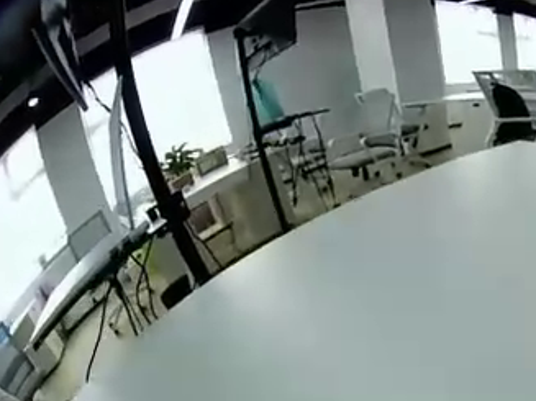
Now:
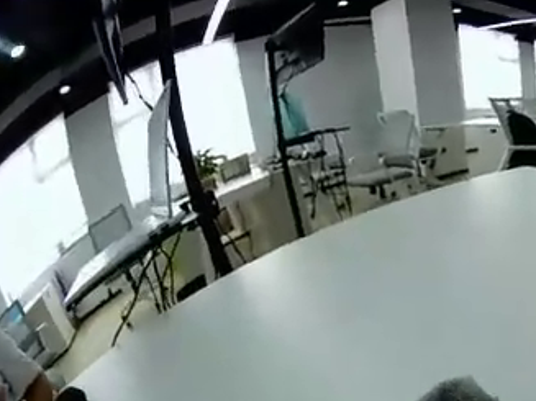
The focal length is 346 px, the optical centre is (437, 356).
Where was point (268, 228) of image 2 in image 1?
[249, 220]
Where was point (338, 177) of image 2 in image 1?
[318, 161]
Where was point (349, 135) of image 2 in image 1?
[328, 117]
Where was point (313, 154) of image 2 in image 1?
[291, 140]
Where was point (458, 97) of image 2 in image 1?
[438, 73]
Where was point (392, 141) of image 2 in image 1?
[372, 121]
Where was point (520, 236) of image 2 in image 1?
[533, 224]
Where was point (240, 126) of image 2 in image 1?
[214, 118]
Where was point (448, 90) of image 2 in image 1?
[427, 67]
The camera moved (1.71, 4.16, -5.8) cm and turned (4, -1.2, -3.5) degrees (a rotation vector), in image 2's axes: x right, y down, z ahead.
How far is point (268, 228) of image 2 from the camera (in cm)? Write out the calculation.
Match in image 1: (249, 220)
Lens distortion: too large to triangulate
Estimated depth ≈ 252.2 cm
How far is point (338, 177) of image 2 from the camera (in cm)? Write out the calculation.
Match in image 1: (318, 161)
Lens distortion: too large to triangulate
Estimated depth ≈ 257.6 cm
